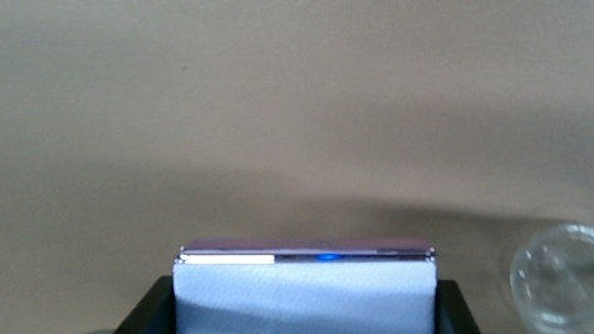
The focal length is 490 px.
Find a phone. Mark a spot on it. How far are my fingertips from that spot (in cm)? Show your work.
Where the fingertips would meet: at (312, 297), depth: about 16.4 cm
Phone: at (312, 330), depth: about 13.5 cm
Forward = object depth - fingertip depth = 13.5 - 16.4 = -2.9 cm
Right of the fingertips: about 0.2 cm
Down from the fingertips: about -0.1 cm
Straight-line distance = sqrt(forward^2 + right^2 + down^2) = sqrt((-2.9)^2 + 0.2^2 + (-0.1)^2) = 2.9 cm
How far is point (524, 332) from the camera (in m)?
0.259
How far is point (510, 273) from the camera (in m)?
0.254
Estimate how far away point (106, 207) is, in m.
0.250
